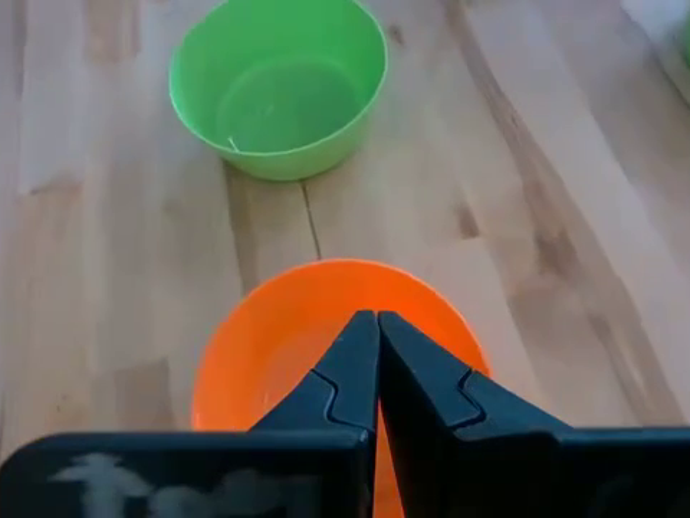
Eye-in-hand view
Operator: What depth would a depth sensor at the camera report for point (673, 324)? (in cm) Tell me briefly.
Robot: Its depth is about 22.5 centimeters.
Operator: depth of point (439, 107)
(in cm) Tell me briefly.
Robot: 28.4 centimeters, roughly.
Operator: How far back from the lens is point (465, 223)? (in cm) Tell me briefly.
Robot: About 25.4 centimeters.
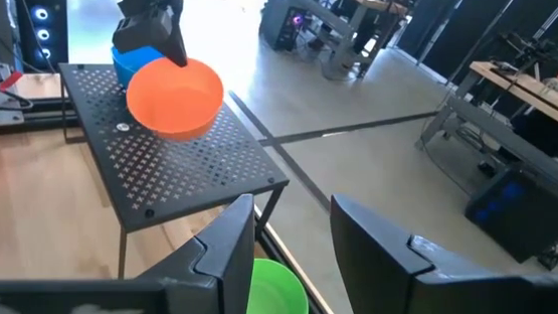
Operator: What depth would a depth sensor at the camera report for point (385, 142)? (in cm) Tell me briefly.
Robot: Its depth is about 289.9 centimeters.
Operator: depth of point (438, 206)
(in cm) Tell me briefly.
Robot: 240.8 centimeters, roughly.
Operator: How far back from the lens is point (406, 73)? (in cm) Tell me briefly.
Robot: About 468.5 centimeters.
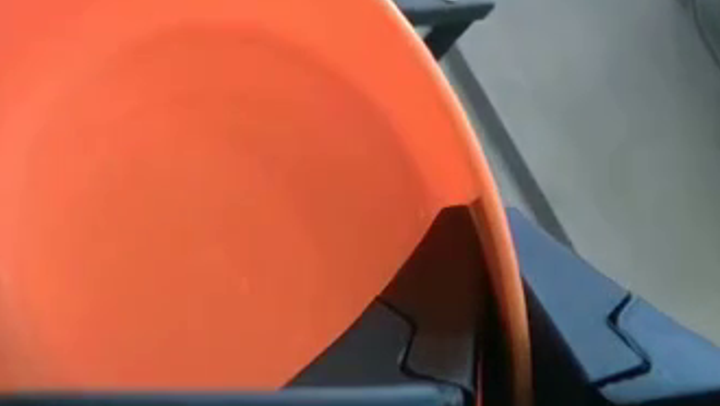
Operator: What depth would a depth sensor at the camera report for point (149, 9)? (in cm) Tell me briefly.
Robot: Its depth is about 12.9 centimeters.
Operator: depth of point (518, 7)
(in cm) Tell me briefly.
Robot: 216.8 centimeters, roughly.
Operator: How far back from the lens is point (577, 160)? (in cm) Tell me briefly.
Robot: About 195.5 centimeters.
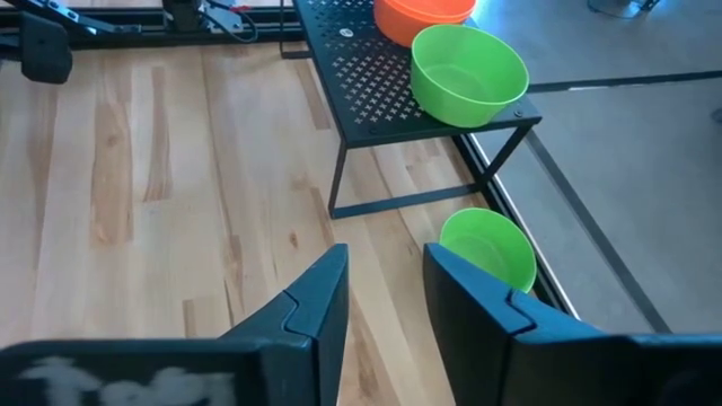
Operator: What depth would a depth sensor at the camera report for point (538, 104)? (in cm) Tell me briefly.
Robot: Its depth is about 206.1 centimeters.
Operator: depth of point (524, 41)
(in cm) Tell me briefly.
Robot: 240.5 centimeters, roughly.
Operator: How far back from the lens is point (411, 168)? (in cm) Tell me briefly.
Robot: About 53.1 centimeters.
